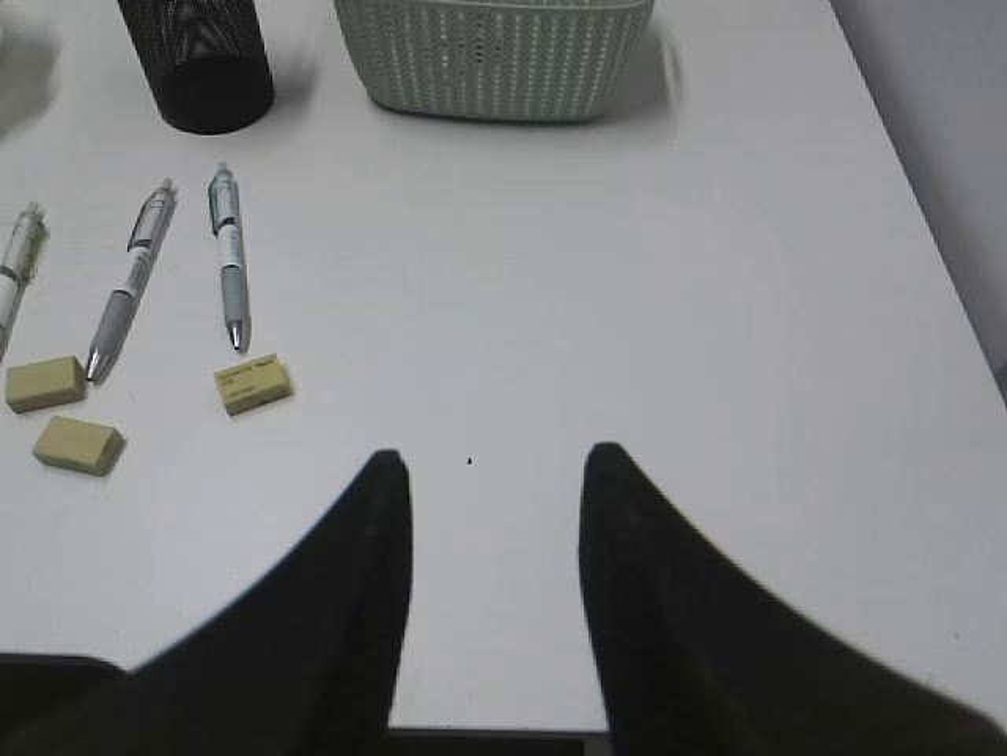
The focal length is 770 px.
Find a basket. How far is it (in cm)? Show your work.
Position in the image: (494, 57)
Endpoints: (351, 62), (627, 62)
Size in the image = 627 - 351 = 276 px
Actual size ≈ 17.3 cm
Depth = focal length · actual size / size in the image = 770 · 17.3 / 276 = 48.3 cm
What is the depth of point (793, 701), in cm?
6.1
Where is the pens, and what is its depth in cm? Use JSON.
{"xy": [227, 254], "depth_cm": 43.4}
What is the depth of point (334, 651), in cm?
6.8
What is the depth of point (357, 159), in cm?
48.9
